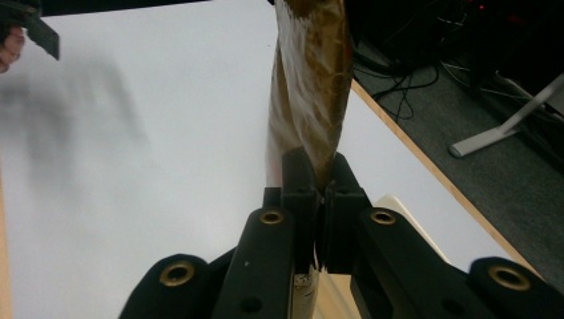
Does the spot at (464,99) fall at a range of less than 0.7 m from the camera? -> No
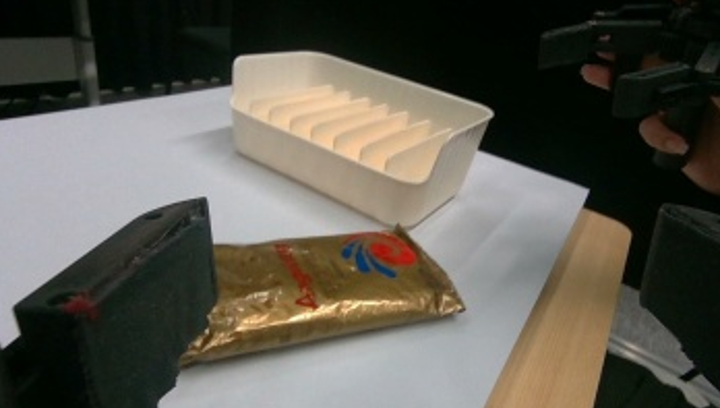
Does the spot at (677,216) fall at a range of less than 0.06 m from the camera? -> No
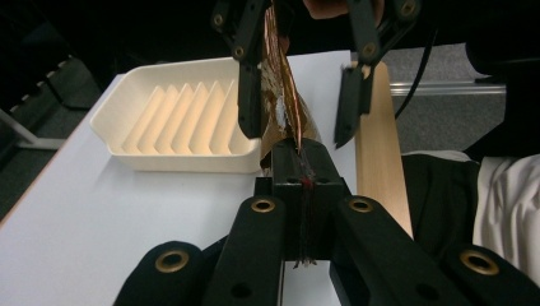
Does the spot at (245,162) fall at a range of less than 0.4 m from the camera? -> Yes
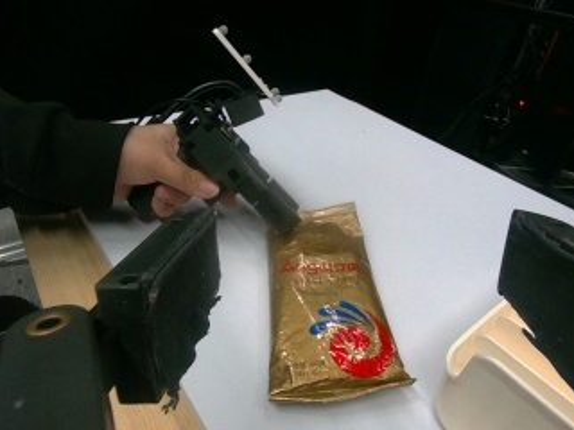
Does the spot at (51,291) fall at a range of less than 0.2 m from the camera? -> No
